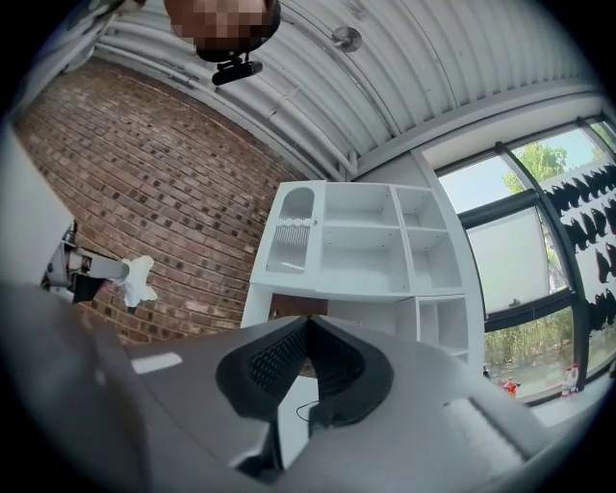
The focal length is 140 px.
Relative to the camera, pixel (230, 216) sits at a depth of 33 inches.
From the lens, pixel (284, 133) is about 42 inches away.
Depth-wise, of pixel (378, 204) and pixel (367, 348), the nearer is pixel (367, 348).
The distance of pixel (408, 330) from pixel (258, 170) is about 55 inches.
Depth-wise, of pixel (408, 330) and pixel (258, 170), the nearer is pixel (408, 330).
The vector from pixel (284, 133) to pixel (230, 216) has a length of 34 inches.
